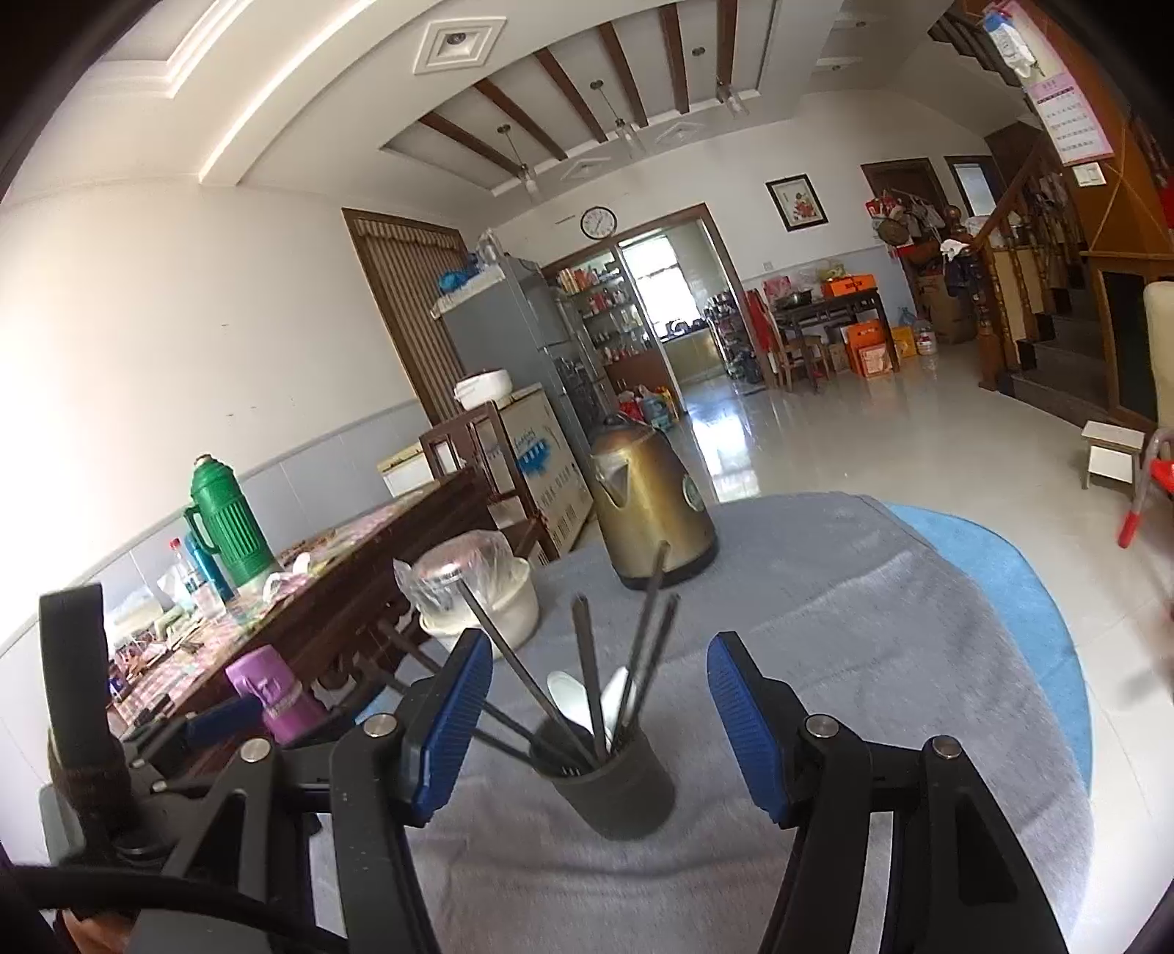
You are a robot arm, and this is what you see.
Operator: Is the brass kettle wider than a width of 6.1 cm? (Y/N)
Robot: Y
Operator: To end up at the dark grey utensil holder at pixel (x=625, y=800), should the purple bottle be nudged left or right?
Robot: right
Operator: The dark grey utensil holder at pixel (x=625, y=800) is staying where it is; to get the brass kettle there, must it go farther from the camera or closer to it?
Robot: closer
